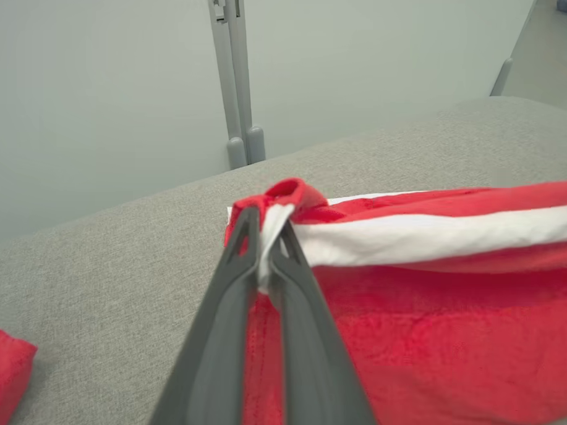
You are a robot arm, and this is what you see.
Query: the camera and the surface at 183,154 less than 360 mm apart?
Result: No
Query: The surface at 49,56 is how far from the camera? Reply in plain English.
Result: 386 mm, roughly.
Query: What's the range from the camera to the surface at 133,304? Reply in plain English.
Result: The surface at 133,304 sits about 214 mm away.
